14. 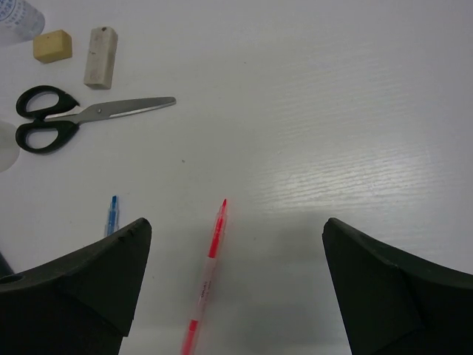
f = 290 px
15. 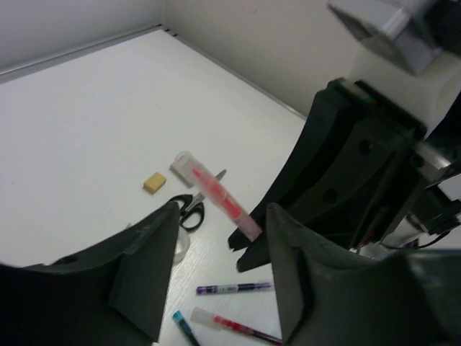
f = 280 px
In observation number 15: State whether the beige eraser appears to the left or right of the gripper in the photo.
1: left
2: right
1
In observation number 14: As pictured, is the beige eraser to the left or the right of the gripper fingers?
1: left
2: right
1
